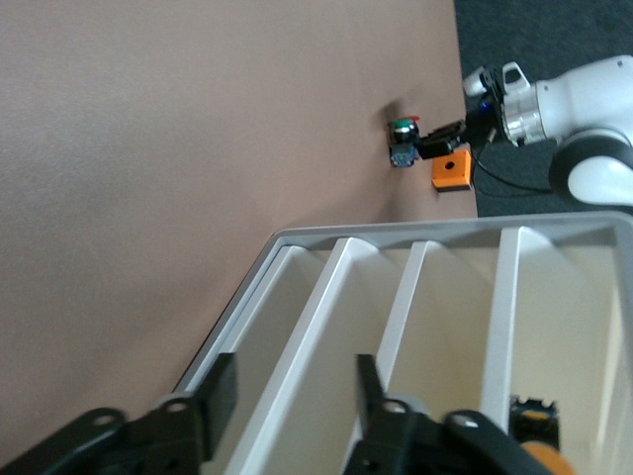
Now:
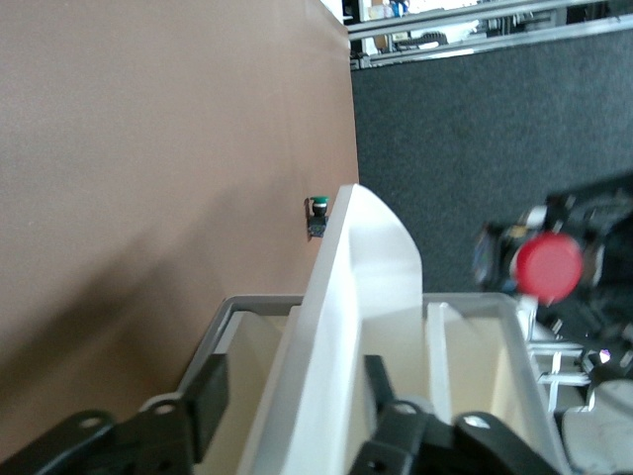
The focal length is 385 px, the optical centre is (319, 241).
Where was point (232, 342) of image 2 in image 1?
[278, 279]
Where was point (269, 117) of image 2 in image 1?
[326, 29]
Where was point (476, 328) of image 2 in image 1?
[575, 260]
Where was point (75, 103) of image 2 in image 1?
[46, 17]
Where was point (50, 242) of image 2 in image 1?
[37, 172]
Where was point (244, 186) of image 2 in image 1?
[295, 110]
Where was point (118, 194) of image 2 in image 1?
[118, 120]
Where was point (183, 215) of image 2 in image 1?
[210, 143]
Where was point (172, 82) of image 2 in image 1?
out of view
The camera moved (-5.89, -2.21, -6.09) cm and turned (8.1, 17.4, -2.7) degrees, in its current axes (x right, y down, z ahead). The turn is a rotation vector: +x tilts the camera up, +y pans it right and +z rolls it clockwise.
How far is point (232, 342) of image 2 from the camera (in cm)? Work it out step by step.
In image 1: (278, 279)
Lens distortion: small
Corrected for the turn = (278, 279) rotated by (-8.1, -17.4, 2.7) degrees = (145, 336)
Disparity in x = 145 − 232 = -87 px
Pixels from centre = 145 − 319 = -174 px
Depth = (focal length × move right − pixels from centre × move ahead) ÷ disparity = (385 × (-5.89) − (-174) × (-6.09)) ÷ (-87) = (-2267.65 − 1059.66) ÷ (-87) = -3327.31 ÷ (-87) = 38.2 cm
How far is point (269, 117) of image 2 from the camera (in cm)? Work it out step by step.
In image 1: (326, 29)
Lens distortion: small
Corrected for the turn = (326, 29) rotated by (-8.1, -17.4, 2.7) degrees = (218, 87)
Disparity in x = 218 − 269 = -51 px
Pixels from centre = 218 − 319 = -101 px
Depth = (focal length × move right − pixels from centre × move ahead) ÷ disparity = (385 × (-5.89) − (-101) × (-6.09)) ÷ (-51) = (-2267.65 − 615.09) ÷ (-51) = -2882.74 ÷ (-51) = 56.5 cm
